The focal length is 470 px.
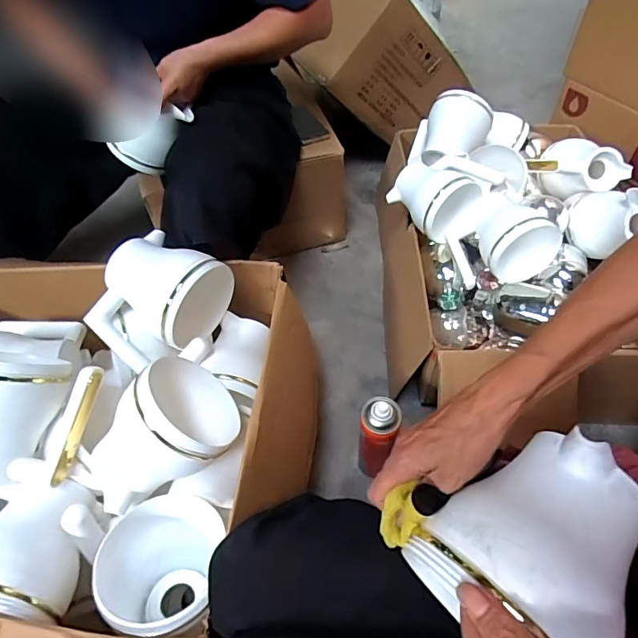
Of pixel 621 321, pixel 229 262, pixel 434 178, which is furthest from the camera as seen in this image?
pixel 434 178

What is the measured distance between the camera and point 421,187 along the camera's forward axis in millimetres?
918

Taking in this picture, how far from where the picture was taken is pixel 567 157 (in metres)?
1.00

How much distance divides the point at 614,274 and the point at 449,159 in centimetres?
66.6

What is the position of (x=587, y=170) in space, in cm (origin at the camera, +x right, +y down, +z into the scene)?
(56.1, -31.1, 94.0)

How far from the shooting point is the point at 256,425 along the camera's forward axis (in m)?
0.58

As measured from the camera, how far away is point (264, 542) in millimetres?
425

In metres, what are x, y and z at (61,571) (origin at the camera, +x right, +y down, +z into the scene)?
(-0.282, 0.276, 0.541)

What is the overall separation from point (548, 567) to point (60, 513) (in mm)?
522

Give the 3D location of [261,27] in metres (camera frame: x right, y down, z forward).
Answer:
(-0.098, -0.495, 0.763)

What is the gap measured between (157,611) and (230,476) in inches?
6.56

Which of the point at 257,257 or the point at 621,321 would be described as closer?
the point at 621,321

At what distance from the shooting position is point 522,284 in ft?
2.78

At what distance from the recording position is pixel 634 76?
0.99 m

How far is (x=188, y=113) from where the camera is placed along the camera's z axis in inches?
31.96

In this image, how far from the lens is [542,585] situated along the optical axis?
28.1 centimetres

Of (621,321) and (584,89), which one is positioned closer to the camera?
(621,321)

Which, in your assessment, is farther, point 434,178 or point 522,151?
point 522,151

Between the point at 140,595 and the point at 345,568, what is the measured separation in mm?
322

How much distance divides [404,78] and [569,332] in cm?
102.1

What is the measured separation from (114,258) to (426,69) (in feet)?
3.07

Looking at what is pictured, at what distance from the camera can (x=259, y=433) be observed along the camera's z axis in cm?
58.5

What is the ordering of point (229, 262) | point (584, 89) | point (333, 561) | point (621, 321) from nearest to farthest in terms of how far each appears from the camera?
point (621, 321)
point (333, 561)
point (229, 262)
point (584, 89)
